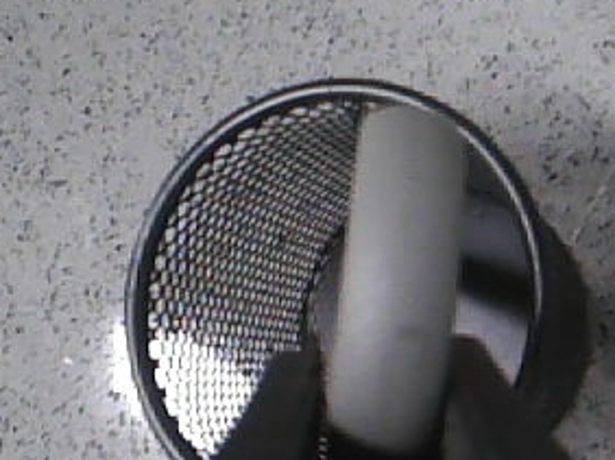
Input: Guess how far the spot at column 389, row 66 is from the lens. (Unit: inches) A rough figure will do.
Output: 12 inches.
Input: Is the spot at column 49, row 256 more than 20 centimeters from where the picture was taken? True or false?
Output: True.
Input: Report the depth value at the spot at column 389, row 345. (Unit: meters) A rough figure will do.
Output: 0.09 meters.
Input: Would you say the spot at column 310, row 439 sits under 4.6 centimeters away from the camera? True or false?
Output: False.
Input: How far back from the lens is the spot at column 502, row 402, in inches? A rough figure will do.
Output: 4 inches.
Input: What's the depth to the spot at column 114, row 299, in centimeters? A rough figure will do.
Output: 34 centimeters.
